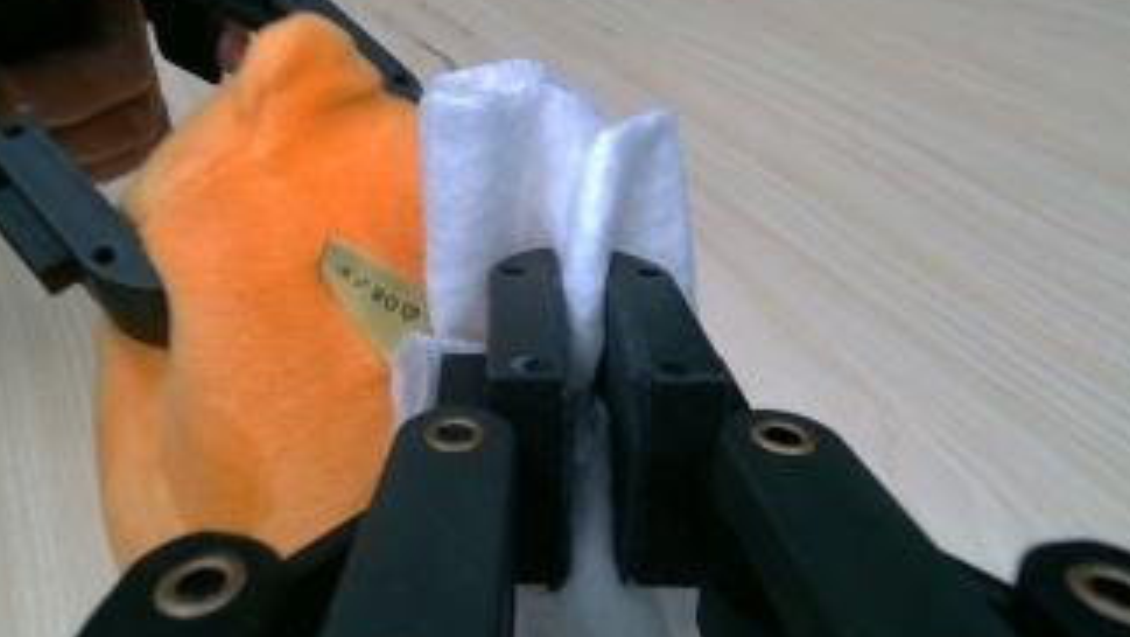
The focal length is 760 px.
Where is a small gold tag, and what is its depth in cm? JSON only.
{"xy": [376, 302], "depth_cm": 11.6}
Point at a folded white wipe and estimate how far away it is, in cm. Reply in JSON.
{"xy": [551, 187], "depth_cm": 9.9}
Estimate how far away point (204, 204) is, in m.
0.124
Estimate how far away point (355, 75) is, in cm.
12.8
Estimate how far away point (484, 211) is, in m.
0.097
